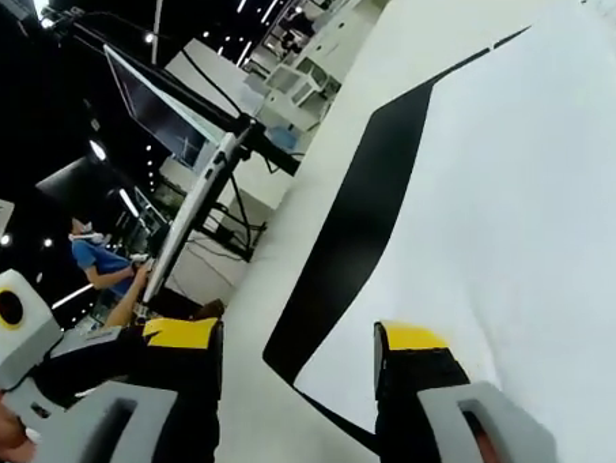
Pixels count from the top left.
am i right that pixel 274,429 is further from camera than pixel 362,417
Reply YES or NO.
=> YES
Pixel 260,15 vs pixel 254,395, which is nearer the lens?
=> Pixel 254,395, by the look of it.
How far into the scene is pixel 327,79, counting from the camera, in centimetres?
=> It's 280 cm away.
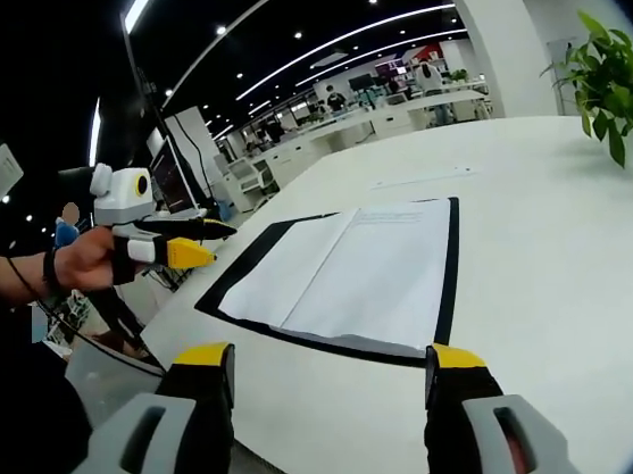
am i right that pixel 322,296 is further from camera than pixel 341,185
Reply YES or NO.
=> NO
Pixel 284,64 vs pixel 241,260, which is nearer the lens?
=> Pixel 241,260, by the look of it.
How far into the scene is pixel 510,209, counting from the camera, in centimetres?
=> It's 29 cm away.
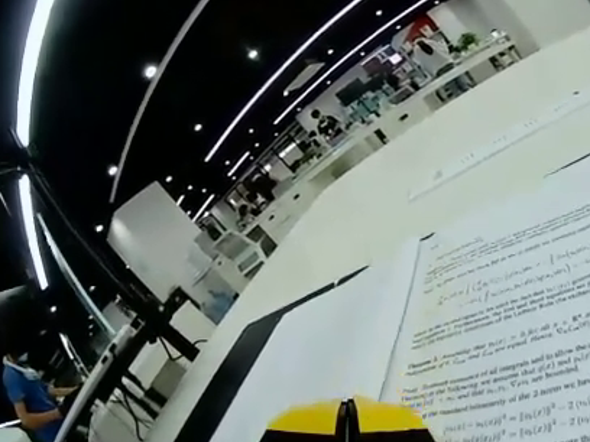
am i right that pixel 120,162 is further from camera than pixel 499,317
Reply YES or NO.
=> YES
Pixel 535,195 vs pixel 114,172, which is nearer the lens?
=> Pixel 535,195, by the look of it.
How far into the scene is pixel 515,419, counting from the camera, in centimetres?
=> It's 6 cm away.
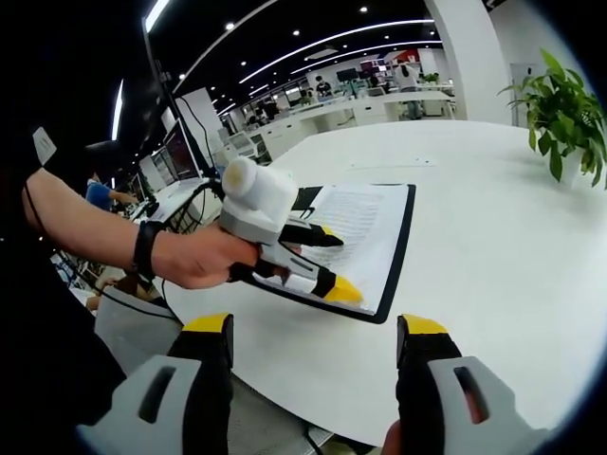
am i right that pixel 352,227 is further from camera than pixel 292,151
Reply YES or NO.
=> NO
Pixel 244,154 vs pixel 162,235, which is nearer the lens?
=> Pixel 162,235, by the look of it.
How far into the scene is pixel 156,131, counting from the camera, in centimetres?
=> It's 372 cm away.
